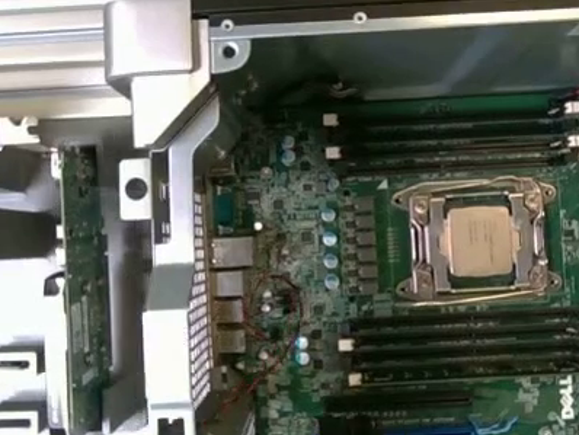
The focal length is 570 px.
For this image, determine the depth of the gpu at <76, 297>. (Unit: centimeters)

31.3 cm

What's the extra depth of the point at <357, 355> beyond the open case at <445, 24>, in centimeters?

13.1 cm

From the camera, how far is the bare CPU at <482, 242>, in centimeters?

34.9 cm

